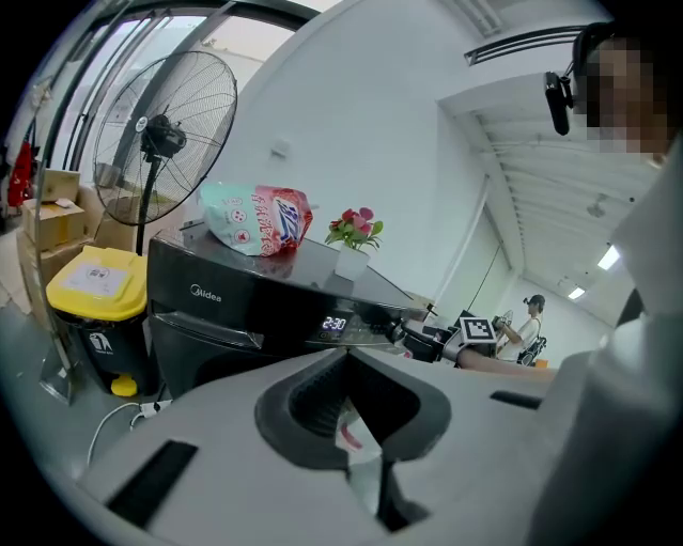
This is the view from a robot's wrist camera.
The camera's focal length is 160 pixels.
how far away is the lit display located at <334, 324> from the camera in this shot
Use a full sentence.
Seen from the camera, the lit display located at <334, 324> lies at a depth of 26.6 cm.
delta depth the surface at <414, 190> vs the surface at <288, 279>? Use a full sentence.
The surface at <414, 190> is farther from the camera than the surface at <288, 279> by 88.4 cm.
How distant is the surface at <476, 284> from the lit display located at <334, 324>? Use a full sentence.
From the lit display located at <334, 324> to the surface at <476, 284> it is 327.5 cm.
